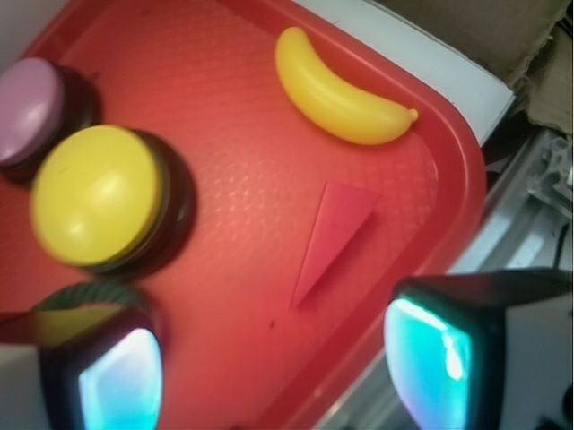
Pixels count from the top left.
Depth of the point at x=488, y=206 from the viewer?
Answer: 143 millimeters.
Depth of the point at x=215, y=265 from the viewer?
Answer: 163 millimeters.
Depth of the point at x=218, y=202 from the viewer?
Answer: 169 millimeters.
Depth of the point at x=51, y=161 from the viewer?
Answer: 144 millimeters.
Depth of the point at x=31, y=127 from the viewer?
Answer: 157 millimeters.
